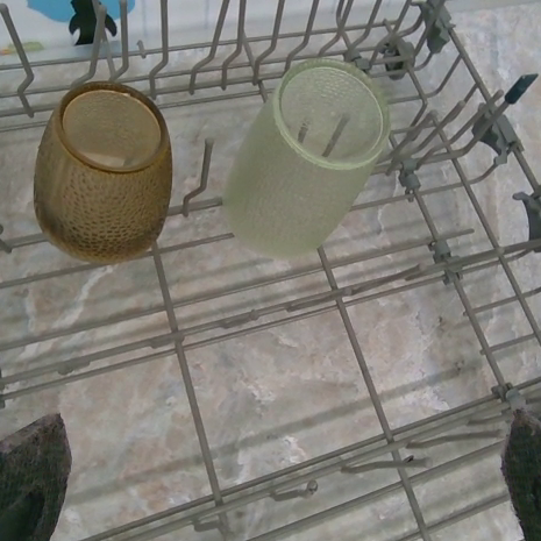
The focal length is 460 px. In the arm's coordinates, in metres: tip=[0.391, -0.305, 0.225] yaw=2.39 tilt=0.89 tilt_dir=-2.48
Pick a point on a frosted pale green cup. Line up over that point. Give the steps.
Frosted pale green cup: pixel (315, 140)
Spot straight below the gripper: (227, 461)
Gap right in the image ≈ 0.026 m
Gap up in the image ≈ 0.134 m
Image right, in the arm's axes = (cos(yaw), sin(yaw)) = (cos(2.39), sin(2.39)) = (-0.731, 0.683)
Image up, in the arm's axes = (-sin(yaw), cos(yaw)) = (-0.683, -0.731)
Move = gap right × image right + gap up × image up = 0.026 × (-0.731, 0.683) + 0.134 × (-0.683, -0.731) = (-0.111, -0.080) m
Goal = tip + move = (0.391, -0.305) + (-0.111, -0.080) = (0.280, -0.385) m
Length of the move = √((-0.111)² + (-0.080)²) = 0.137 m
Lined up before the move (within 0.02 m)? 0.137 ≥ 0.02, so no
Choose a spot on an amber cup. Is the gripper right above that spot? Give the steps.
Amber cup: pixel (104, 162)
Spot straight below the gripper: (227, 461)
Gap right in the image ≈ -0.067 m
Gap up in the image ≈ 0.120 m
Image right, in the arm's axes = (cos(yaw), sin(yaw)) = (cos(2.39), sin(2.39)) = (-0.731, 0.683)
Image up, in the arm's axes = (-sin(yaw), cos(yaw)) = (-0.683, -0.731)
Move = gap right × image right + gap up × image up = -0.067 × (-0.731, 0.683) + 0.120 × (-0.683, -0.731) = (-0.033, -0.133) m
Goal = tip + move = (0.391, -0.305) + (-0.033, -0.133) = (0.358, -0.438) m
Length of the move = √((-0.033)² + (-0.133)²) = 0.137 m
Lined up (within 0.02 m)? 0.137 ≥ 0.02, so no
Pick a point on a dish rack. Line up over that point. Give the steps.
Dish rack: pixel (406, 43)
Spot straight below the gripper: (227, 461)
Gap right in the image ≈ 0.143 m
Gap up in the image ≈ 0.346 m
Image right, in the arm's axes = (cos(yaw), sin(yaw)) = (cos(2.39), sin(2.39)) = (-0.731, 0.683)
Image up, in the arm's axes = (-sin(yaw), cos(yaw)) = (-0.683, -0.731)
Move = gap right × image right + gap up × image up = 0.143 × (-0.731, 0.683) + 0.346 × (-0.683, -0.731) = (-0.341, -0.155) m
Goal = tip + move = (0.391, -0.305) + (-0.341, -0.155) = (0.050, -0.460) m
Length of the move = √((-0.341)² + (-0.155)²) = 0.375 m
Lined up before the move (within 0.02 m)? 0.375 ≥ 0.02, so no
